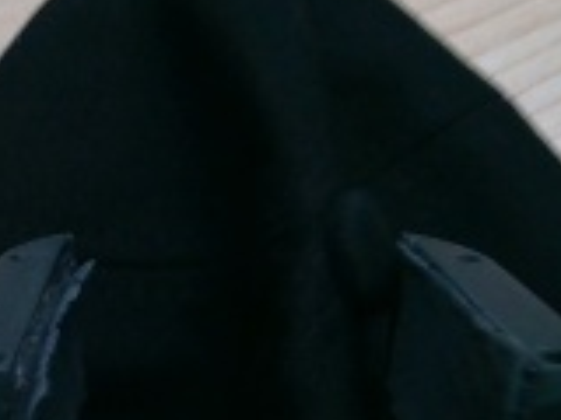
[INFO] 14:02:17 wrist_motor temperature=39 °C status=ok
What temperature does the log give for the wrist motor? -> The log gives the wrist motor temperature as 39 °C.
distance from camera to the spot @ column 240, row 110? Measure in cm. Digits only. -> 18.1
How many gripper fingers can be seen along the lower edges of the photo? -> Two gripper fingers can be seen.
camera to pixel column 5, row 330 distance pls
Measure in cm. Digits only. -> 7.5
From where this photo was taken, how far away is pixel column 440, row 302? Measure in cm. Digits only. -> 9.3
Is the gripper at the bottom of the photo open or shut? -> Open
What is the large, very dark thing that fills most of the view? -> It is a piece of black or very dark fabric.
